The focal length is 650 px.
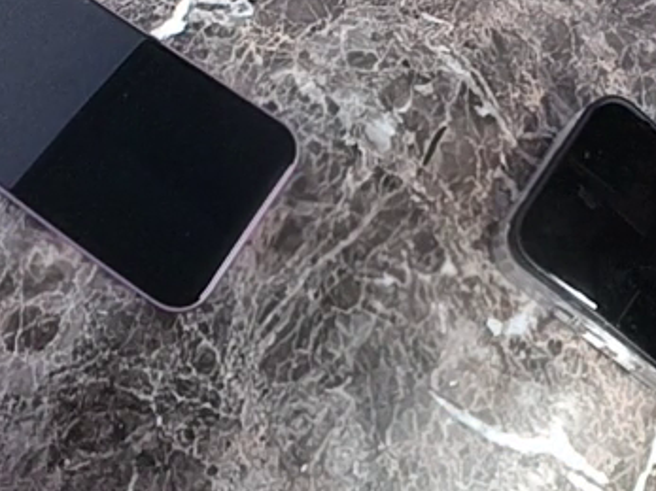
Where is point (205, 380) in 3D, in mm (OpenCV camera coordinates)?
(-38, 41, 193)

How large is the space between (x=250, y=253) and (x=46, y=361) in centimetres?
7.4

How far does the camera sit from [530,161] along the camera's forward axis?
224mm

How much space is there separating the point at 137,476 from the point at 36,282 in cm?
6.7

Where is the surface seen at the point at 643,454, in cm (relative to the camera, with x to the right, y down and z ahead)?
(11.0, 7.6, 20.3)

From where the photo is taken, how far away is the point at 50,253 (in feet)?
0.643

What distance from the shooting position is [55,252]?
0.196 metres

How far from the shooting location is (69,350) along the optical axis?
7.47 inches

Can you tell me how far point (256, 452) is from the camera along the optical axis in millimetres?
190

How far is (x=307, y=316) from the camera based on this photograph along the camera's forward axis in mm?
202

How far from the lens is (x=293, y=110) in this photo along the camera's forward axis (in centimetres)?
21.7

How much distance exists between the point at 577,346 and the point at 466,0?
13.8 cm

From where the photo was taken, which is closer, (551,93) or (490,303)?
(490,303)

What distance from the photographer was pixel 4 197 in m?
0.198

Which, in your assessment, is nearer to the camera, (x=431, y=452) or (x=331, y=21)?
(x=431, y=452)

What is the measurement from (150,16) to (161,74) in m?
0.030

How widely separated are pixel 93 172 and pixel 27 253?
0.034 m

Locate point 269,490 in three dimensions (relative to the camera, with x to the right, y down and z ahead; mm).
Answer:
(-19, 74, 188)

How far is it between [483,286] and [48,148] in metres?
0.149

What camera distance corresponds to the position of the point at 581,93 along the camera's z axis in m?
0.233

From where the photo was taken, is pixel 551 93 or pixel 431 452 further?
pixel 551 93
